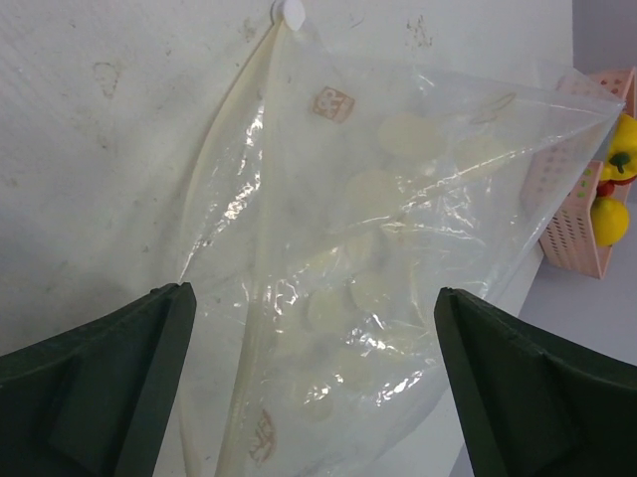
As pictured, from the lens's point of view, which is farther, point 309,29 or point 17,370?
point 309,29

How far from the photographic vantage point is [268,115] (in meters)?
0.23

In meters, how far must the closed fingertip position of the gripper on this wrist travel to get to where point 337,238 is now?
0.13

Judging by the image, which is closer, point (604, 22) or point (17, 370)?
point (17, 370)

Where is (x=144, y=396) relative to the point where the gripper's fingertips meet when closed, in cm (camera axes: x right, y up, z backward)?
(-4.1, -2.1, 4.2)

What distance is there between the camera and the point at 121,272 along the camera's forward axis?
0.18 metres

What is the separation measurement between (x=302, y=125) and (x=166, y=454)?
190 mm

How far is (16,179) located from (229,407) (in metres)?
0.16

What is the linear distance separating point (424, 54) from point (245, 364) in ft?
0.83

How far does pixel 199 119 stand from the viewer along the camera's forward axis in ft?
0.64

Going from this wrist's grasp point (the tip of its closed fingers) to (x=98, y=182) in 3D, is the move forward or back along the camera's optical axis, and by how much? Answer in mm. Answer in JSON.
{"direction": "forward", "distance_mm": 19}

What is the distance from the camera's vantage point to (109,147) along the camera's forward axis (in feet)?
0.56

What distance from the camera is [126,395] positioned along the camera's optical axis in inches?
3.85

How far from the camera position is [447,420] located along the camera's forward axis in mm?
539

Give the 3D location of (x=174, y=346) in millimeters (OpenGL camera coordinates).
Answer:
(-43, -32, -130)

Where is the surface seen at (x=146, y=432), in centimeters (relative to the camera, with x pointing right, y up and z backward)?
(-4.3, -4.9, -10.9)

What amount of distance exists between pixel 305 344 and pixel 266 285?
0.169ft

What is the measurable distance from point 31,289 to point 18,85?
7.2 centimetres

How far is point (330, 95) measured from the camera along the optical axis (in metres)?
0.26

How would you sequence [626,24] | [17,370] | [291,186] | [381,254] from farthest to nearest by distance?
[626,24]
[381,254]
[291,186]
[17,370]

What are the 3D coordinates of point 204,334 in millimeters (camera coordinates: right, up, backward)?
(-59, -50, -224)

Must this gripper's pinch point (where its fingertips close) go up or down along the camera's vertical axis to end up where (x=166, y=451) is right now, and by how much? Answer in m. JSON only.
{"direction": "down", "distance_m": 0.092}

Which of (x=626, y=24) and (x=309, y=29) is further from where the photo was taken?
(x=626, y=24)

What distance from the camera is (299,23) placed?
0.23m

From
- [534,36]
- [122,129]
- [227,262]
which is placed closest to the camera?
[122,129]

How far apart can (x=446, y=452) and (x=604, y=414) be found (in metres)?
0.58

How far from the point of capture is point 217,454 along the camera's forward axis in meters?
0.25
